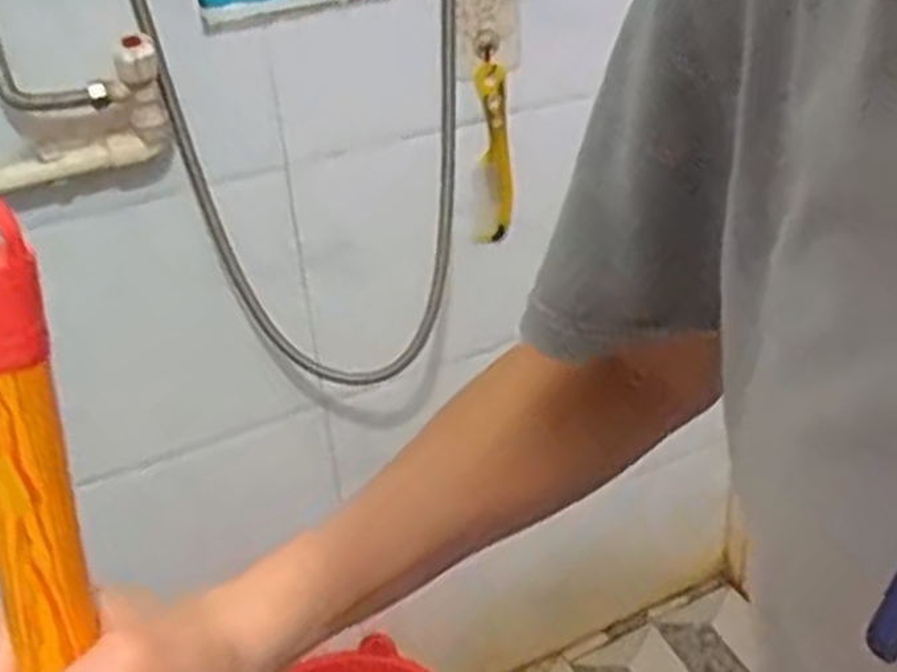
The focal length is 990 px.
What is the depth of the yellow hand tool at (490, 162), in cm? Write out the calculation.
Edges: (492, 59), (493, 242)
Real size parallel to the image plane ~ 19.3 cm
Size in pixels = sqrt((493 - 492)**2 + (242 - 59)**2) = 183 px
Distance = focal length * real size / size in pixels = 990 * 19.3 / 183 = 104.4 cm
